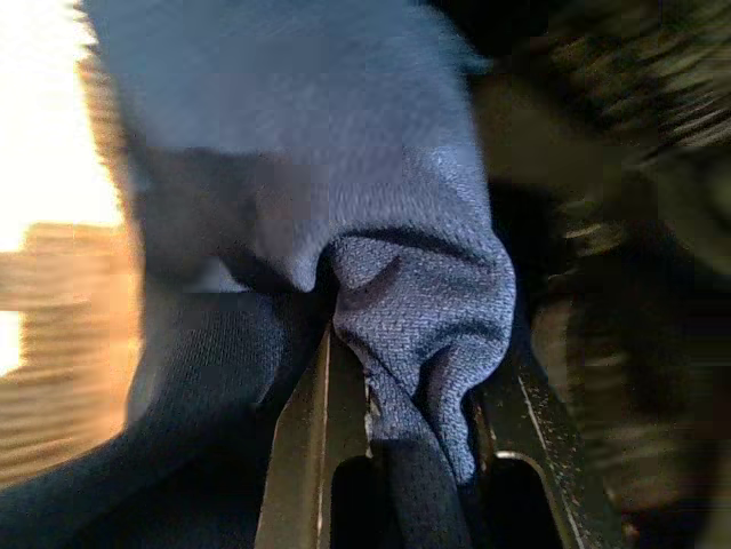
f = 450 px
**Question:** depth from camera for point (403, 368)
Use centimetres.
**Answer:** 8.1 cm.

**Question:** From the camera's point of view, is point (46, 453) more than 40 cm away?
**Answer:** No.

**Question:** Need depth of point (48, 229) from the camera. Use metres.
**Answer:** 0.151 m.

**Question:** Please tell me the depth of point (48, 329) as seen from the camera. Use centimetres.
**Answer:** 14.9 cm.

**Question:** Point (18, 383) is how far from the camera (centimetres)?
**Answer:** 14.4 cm.

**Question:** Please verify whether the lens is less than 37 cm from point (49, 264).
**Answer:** Yes.

